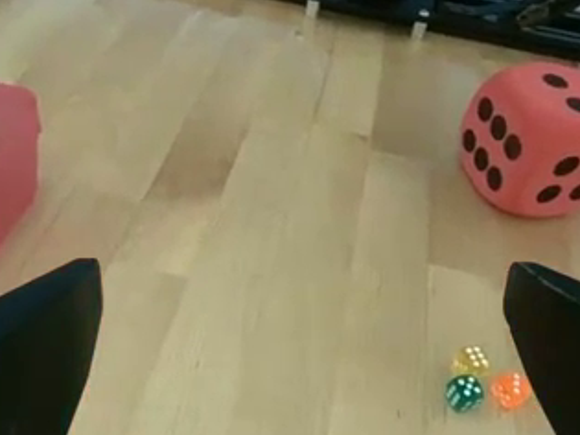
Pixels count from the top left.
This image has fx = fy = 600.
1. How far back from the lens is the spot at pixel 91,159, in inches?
14.1 in.
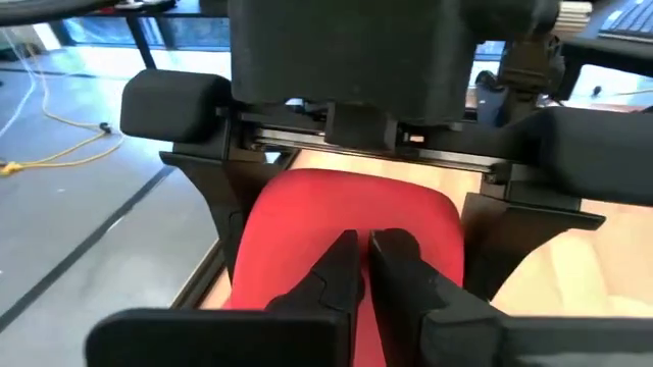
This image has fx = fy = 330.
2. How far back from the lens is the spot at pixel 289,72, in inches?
3.0 in.
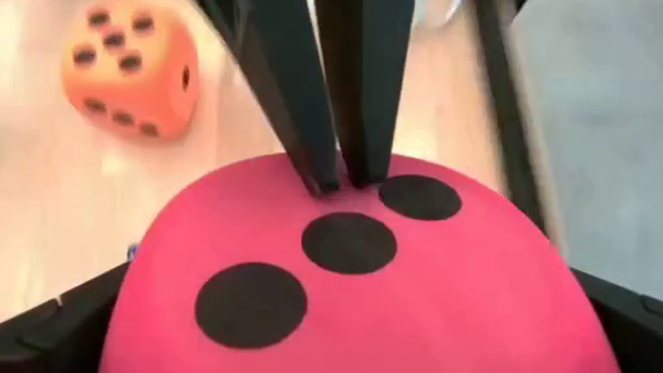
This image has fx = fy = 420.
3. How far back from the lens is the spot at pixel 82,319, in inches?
2.5 in.
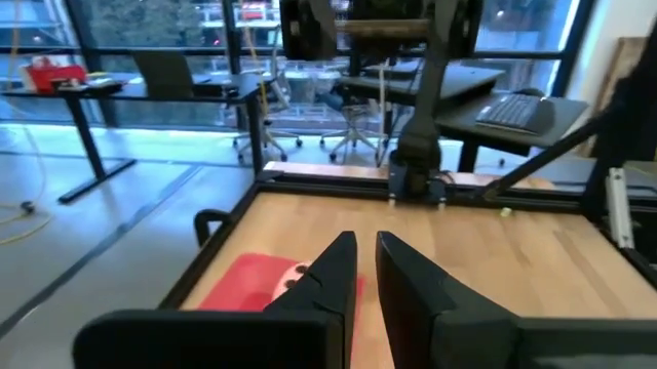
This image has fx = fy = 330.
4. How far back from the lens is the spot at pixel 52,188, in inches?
99.6 in.
